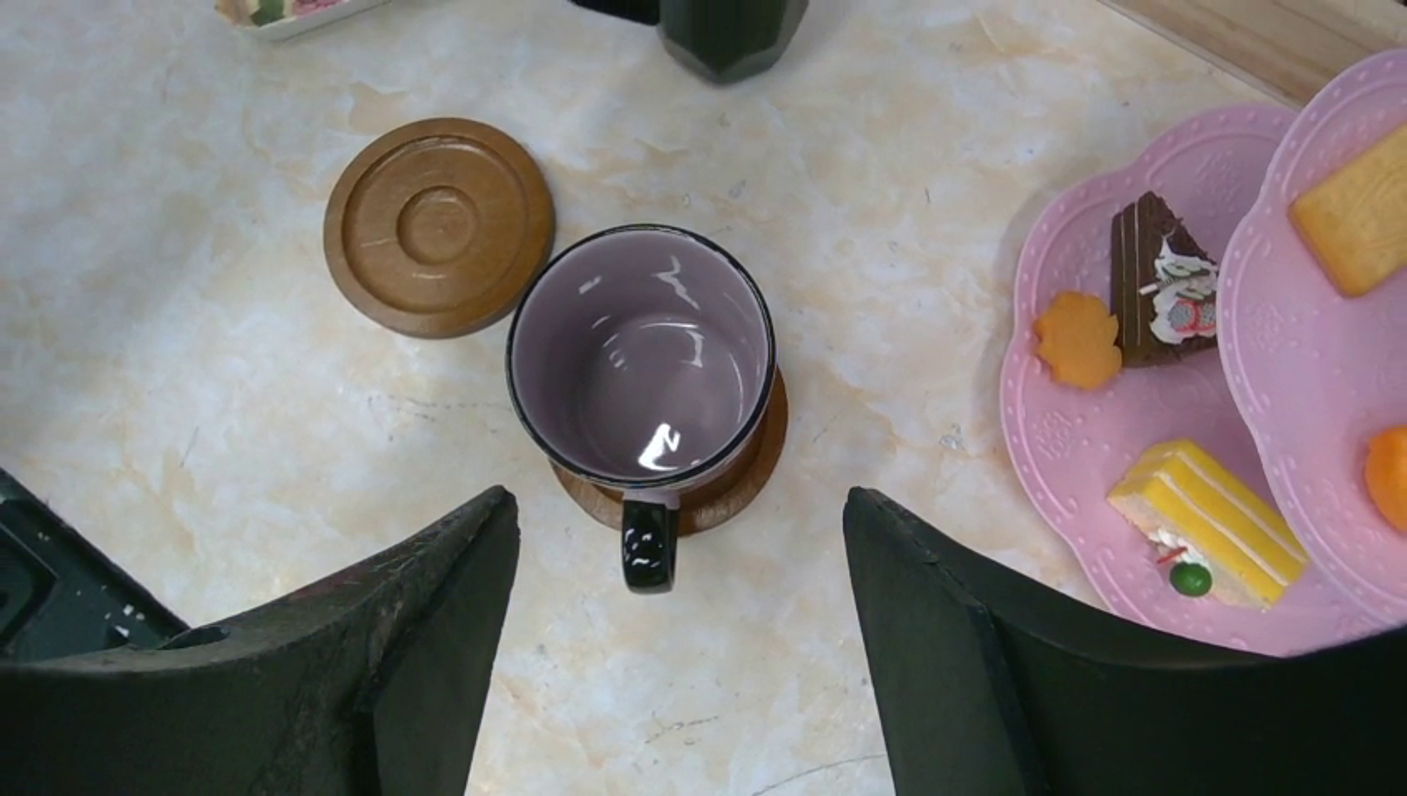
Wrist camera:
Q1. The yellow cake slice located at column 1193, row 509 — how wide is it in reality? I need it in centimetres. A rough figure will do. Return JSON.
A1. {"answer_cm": 4}

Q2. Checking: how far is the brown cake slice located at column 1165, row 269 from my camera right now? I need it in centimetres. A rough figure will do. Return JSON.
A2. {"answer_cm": 29}

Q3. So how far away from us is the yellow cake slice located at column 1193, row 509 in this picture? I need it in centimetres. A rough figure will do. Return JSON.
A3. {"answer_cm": 28}

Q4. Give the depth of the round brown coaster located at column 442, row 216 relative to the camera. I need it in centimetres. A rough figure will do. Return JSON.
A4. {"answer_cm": 34}

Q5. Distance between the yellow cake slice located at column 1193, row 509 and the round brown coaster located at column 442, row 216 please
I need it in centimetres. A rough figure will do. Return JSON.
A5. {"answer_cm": 35}

